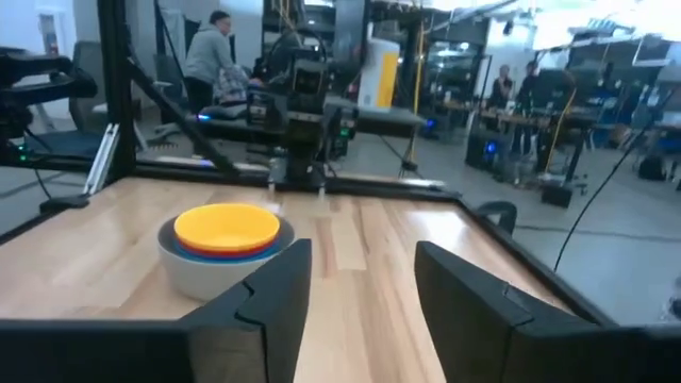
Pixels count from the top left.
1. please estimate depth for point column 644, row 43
approx. 401 cm
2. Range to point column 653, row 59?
approx. 398 cm
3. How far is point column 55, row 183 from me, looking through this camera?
approx. 73 cm
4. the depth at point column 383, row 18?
approx. 127 cm
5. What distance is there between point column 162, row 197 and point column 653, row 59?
approx. 545 cm
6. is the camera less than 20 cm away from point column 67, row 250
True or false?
false
